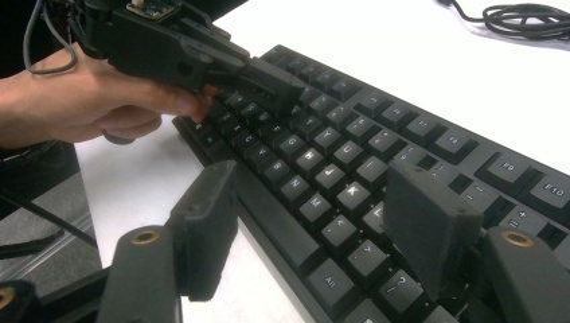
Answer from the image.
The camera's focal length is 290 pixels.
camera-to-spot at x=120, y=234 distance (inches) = 8
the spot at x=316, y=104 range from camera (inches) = 8
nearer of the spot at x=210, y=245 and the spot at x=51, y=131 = spot at x=210, y=245
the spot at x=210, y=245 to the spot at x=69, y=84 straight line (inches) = 7
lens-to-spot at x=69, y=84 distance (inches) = 7
